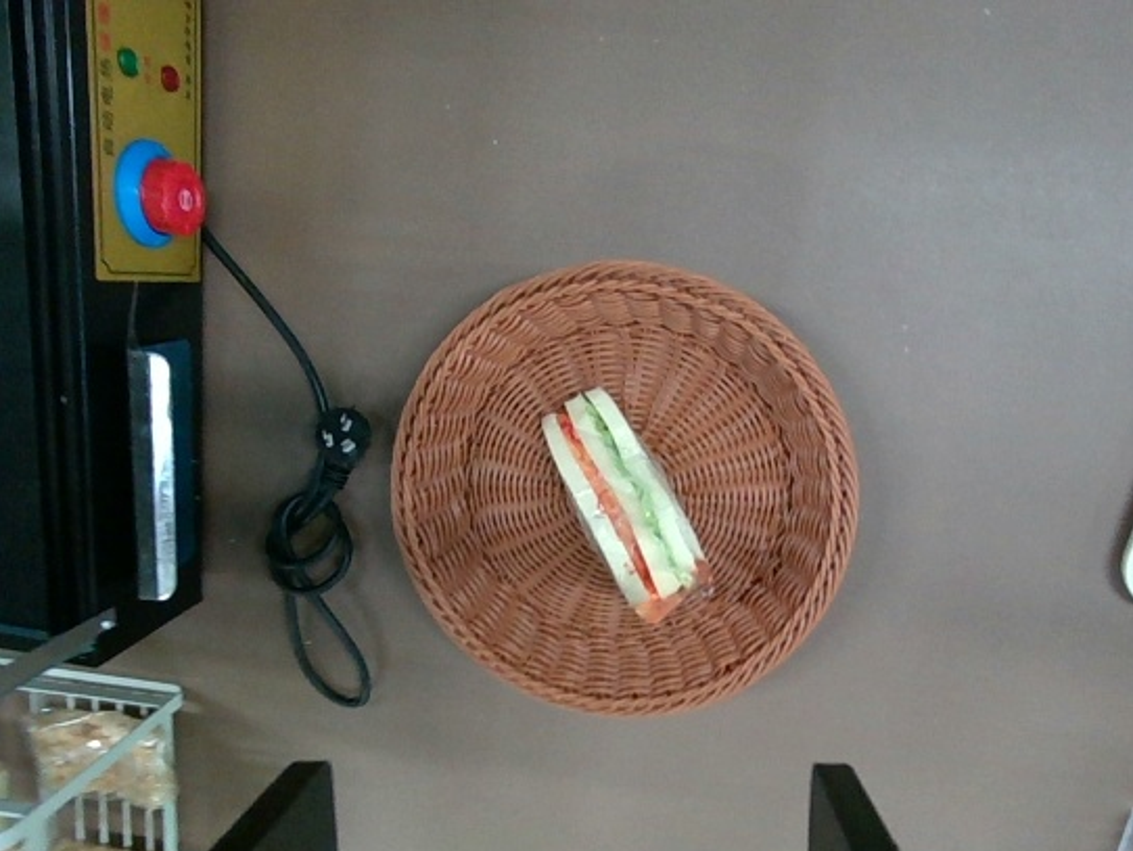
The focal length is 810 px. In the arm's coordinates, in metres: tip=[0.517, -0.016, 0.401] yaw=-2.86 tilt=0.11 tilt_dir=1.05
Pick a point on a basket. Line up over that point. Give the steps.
Basket: at (490, 523)
Going straight down, the gripper lands at: (657, 471)
Offset right in the picture ≈ -0.120 m
Offset up in the picture ≈ -0.051 m
Picture right, in the arm's axes = (cos(yaw), sin(yaw)) = (cos(-2.86), sin(-2.86)) = (-0.961, -0.278)
Picture up, in the arm's axes = (-sin(yaw), cos(yaw)) = (0.278, -0.961)
Move = offset right * picture right + offset up * picture up = -0.120 * (-0.961, -0.278) + (-0.051) * (0.278, -0.961) = (0.101, 0.082) m
Target = tip + move = (0.517, -0.016) + (0.101, 0.082) = (0.618, 0.066) m
Length of the move = sqrt(0.101^2 + 0.082^2) = 0.130 m
Lined up before moving (within 0.02 m)? 0.130 >= 0.02, so no
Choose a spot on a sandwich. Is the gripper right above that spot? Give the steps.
Sandwich: at (619, 507)
Going straight down, the gripper lands at: (657, 471)
Offset right in the picture ≈ -0.022 m
Offset up in the picture ≈ -0.018 m
Picture right, in the arm's axes = (cos(yaw), sin(yaw)) = (cos(-2.86), sin(-2.86)) = (-0.961, -0.278)
Picture up, in the arm's axes = (-sin(yaw), cos(yaw)) = (0.278, -0.961)
Move = offset right * picture right + offset up * picture up = -0.022 * (-0.961, -0.278) + (-0.018) * (0.278, -0.961) = (0.016, 0.023) m
Target = tip + move = (0.517, -0.016) + (0.016, 0.023) = (0.533, 0.007) m
Length of the move = sqrt(0.016^2 + 0.023^2) = 0.028 m
Lined up (within 0.02 m)? 0.028 >= 0.02, so no
